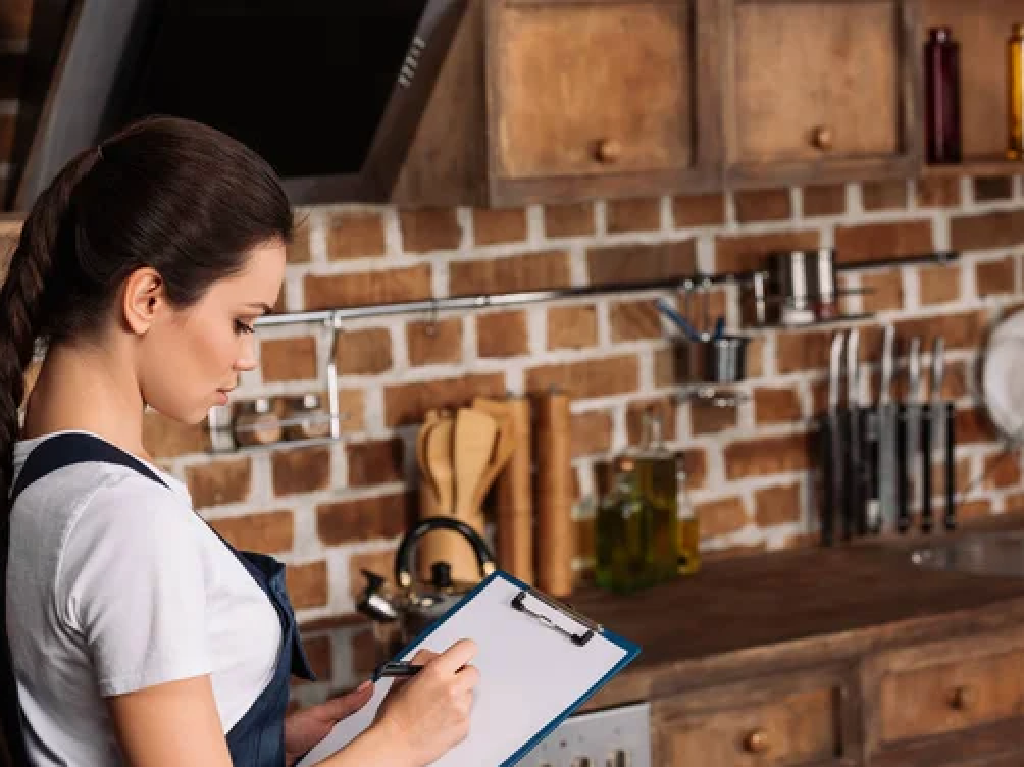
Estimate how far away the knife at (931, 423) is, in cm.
385.0
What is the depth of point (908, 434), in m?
3.795
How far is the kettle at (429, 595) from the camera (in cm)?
279.3
